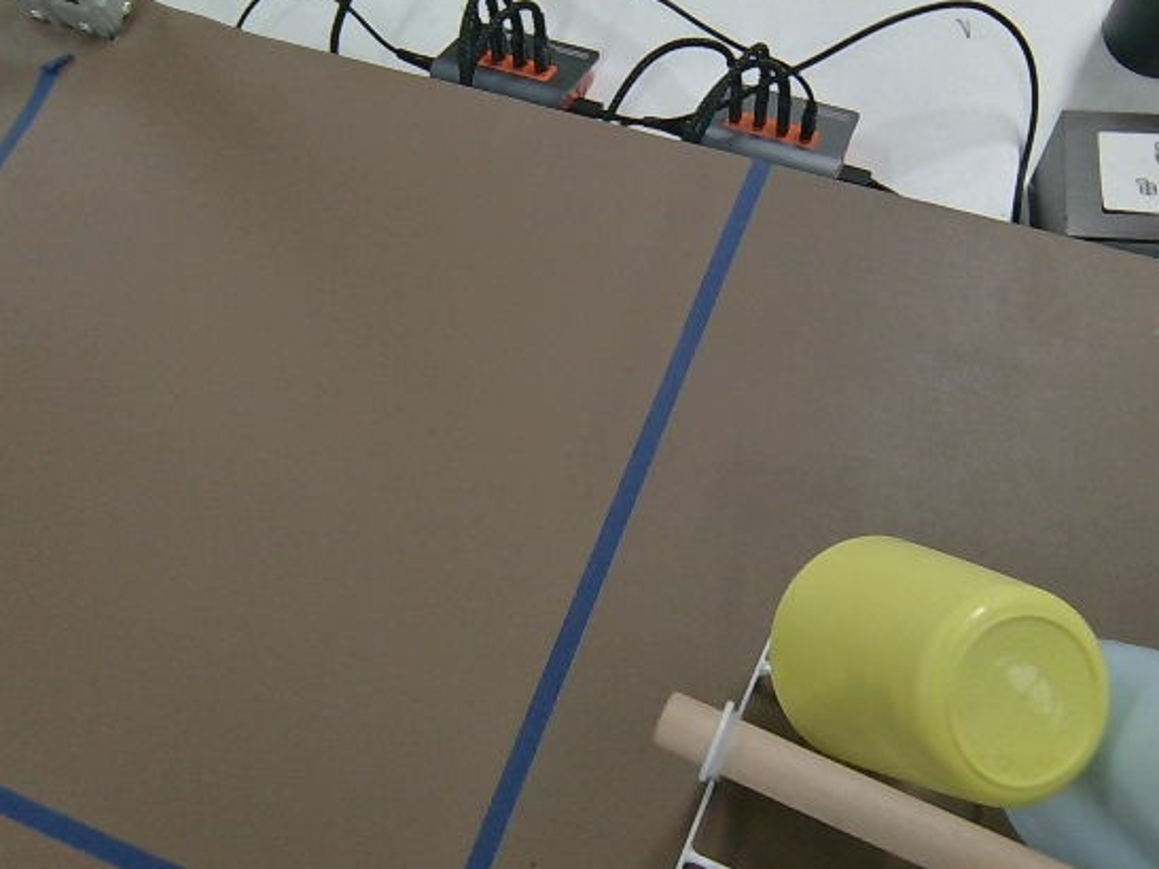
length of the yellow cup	10.3cm
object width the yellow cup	6.0cm
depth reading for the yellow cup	24.4cm
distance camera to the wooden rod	22.2cm
